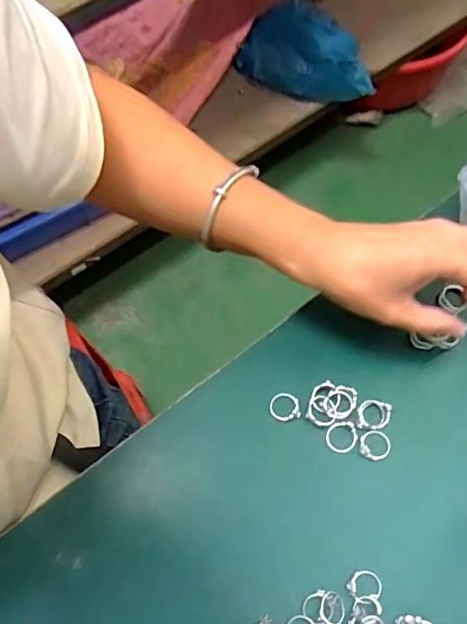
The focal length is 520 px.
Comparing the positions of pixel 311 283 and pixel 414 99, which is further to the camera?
pixel 414 99

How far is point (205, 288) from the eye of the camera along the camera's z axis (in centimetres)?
124.7

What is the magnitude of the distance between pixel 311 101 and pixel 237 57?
0.612 feet

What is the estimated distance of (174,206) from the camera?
0.388 metres

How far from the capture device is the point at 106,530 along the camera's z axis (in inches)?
12.87

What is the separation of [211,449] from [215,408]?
3.0cm

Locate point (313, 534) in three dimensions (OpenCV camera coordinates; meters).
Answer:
(0.054, 0.150, 0.321)

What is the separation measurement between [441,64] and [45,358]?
1.282 metres

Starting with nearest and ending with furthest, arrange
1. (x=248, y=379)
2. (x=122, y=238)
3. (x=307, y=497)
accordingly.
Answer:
1. (x=307, y=497)
2. (x=248, y=379)
3. (x=122, y=238)

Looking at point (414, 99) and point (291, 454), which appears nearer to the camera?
point (291, 454)

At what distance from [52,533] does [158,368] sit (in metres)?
0.828

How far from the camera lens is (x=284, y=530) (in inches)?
12.77

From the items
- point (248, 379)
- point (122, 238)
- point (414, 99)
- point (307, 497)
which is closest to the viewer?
point (307, 497)

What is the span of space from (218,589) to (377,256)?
233 millimetres

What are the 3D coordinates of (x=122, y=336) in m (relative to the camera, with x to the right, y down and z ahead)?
(-0.246, 0.074, 1.199)

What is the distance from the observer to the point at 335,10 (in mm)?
1366

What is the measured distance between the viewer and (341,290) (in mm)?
342

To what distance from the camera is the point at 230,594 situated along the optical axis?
0.304 m

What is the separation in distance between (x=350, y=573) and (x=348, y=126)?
1.353 m

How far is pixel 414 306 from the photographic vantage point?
340mm

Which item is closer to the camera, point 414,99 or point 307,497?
point 307,497

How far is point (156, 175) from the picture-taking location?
0.381 m

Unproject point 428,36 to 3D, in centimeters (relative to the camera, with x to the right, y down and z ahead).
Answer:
(45.3, -58.7, 139.4)
